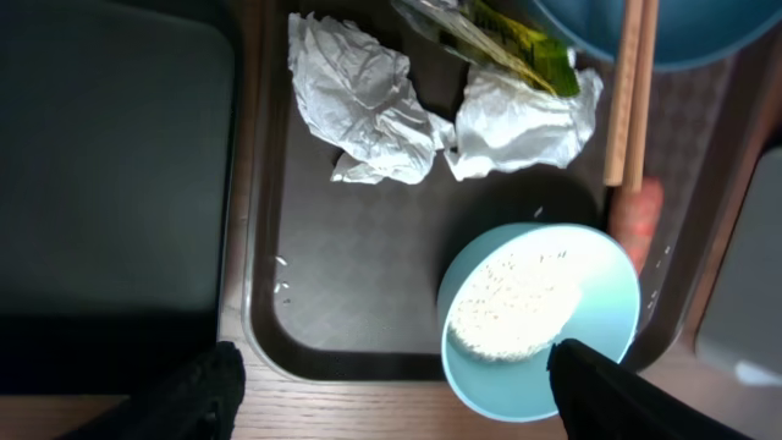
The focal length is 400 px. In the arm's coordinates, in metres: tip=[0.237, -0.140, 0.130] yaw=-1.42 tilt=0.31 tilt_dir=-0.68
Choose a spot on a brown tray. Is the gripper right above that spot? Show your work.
Brown tray: at (368, 240)
Going straight down, the gripper lands at: (336, 221)
Gap right in the image ≈ 0.017 m
Gap up in the image ≈ -0.012 m
Image right, in the arm's axes = (cos(yaw), sin(yaw)) = (cos(-1.42), sin(-1.42)) = (0.150, -0.989)
Image up, in the arm's axes = (-sin(yaw), cos(yaw)) = (0.989, 0.150)
Move = gap right * image right + gap up * image up = 0.017 * (0.150, -0.989) + (-0.012) * (0.989, 0.150) = (-0.009, -0.019) m
Target = tip + move = (0.237, -0.140) + (-0.009, -0.019) = (0.228, -0.159) m
Distance to move = sqrt((-0.009)^2 + (-0.019)^2) = 0.021 m
Lined up (within 0.02 m)? 0.021 >= 0.02, so no
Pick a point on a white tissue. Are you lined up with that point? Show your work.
White tissue: at (362, 111)
Going straight down, the gripper lands at: (336, 221)
Gap right in the image ≈ 0.010 m
Gap up in the image ≈ 0.059 m
Image right, in the arm's axes = (cos(yaw), sin(yaw)) = (cos(-1.42), sin(-1.42)) = (0.150, -0.989)
Image up, in the arm's axes = (-sin(yaw), cos(yaw)) = (0.989, 0.150)
Move = gap right * image right + gap up * image up = 0.010 * (0.150, -0.989) + 0.059 * (0.989, 0.150) = (0.060, -0.001) m
Target = tip + move = (0.237, -0.140) + (0.060, -0.001) = (0.297, -0.141) m
Distance to move = sqrt(0.060^2 + (-0.001)^2) = 0.060 m
Lined up (within 0.02 m)? 0.060 >= 0.02, so no
